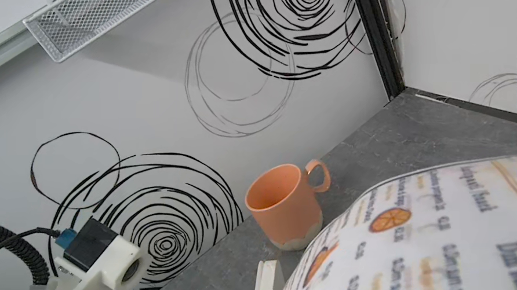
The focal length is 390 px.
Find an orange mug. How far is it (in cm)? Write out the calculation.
Pixel: (296, 226)
Edges: (260, 226), (330, 179)
Apparent size = sqrt((330 - 260)**2 + (226 - 179)**2) = 84 px
Actual size ~ 12.4 cm
Distance = focal length * actual size / apparent size = 390 * 12.4 / 84 = 57.6 cm
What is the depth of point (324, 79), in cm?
74.6
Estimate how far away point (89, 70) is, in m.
0.567
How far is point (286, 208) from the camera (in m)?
0.517
